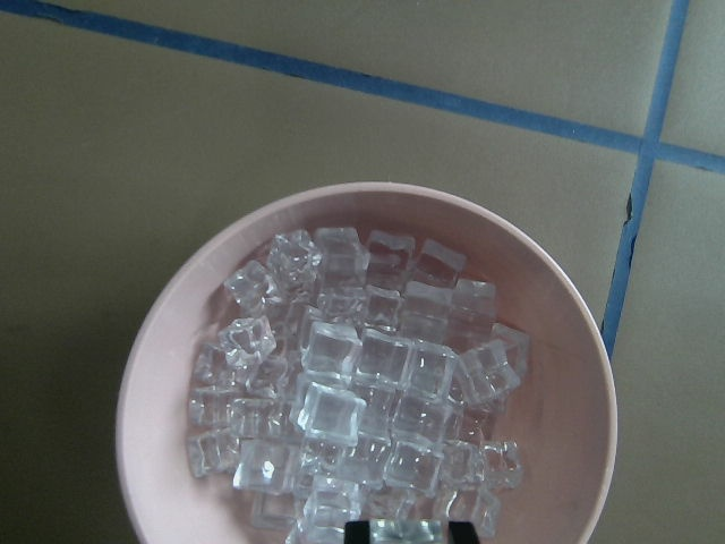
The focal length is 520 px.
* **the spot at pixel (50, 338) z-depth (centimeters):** 29.4
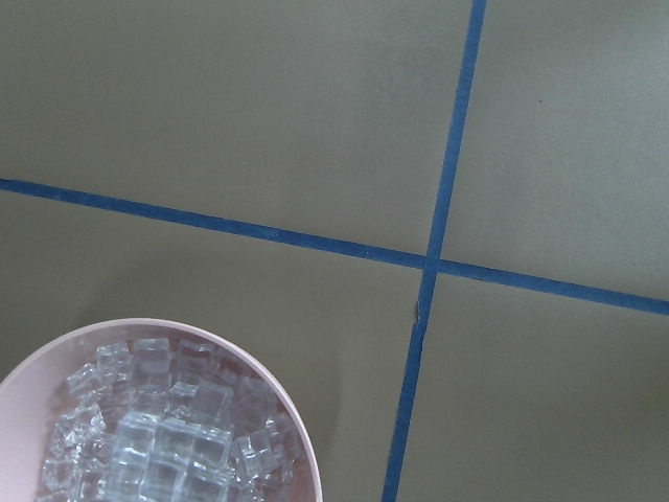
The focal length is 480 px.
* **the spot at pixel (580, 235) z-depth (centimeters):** 35.3
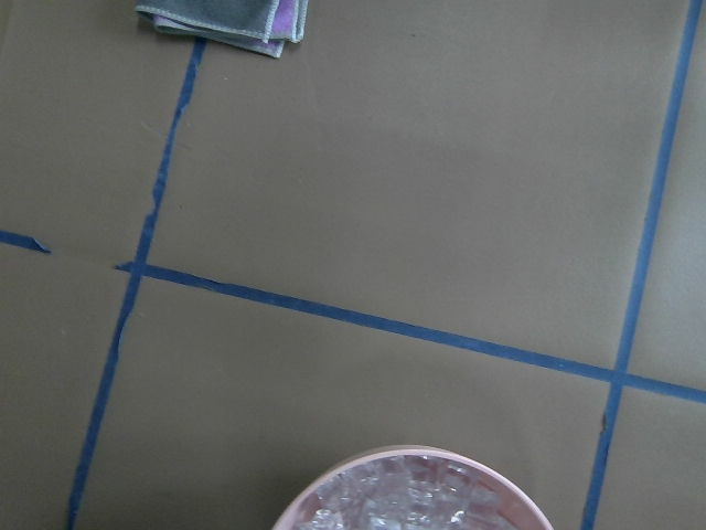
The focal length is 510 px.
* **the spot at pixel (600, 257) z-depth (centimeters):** 42.1
